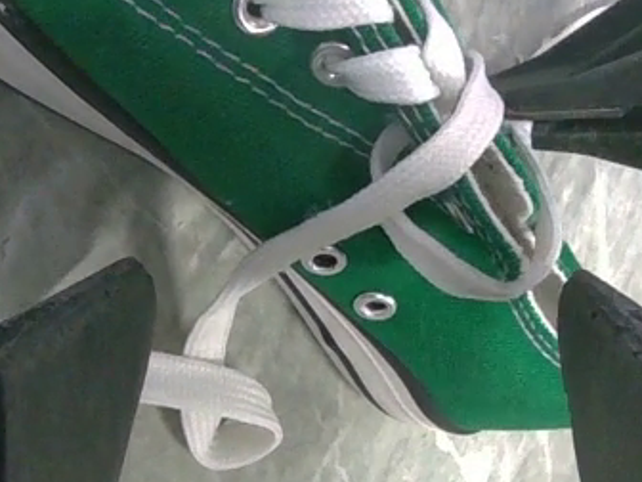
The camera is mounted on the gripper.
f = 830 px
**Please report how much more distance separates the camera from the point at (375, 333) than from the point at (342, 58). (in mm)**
About 49 millimetres

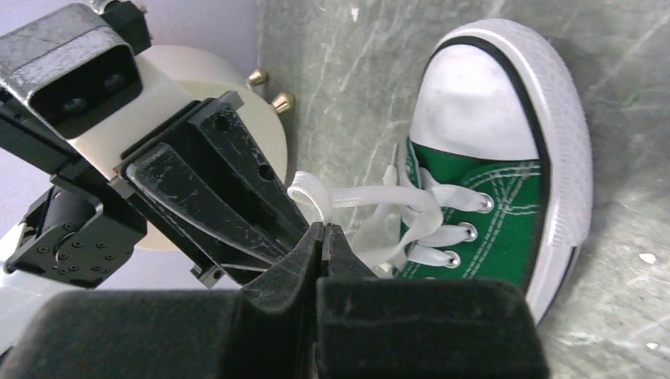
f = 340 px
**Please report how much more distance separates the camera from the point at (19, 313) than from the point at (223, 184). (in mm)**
About 73 millimetres

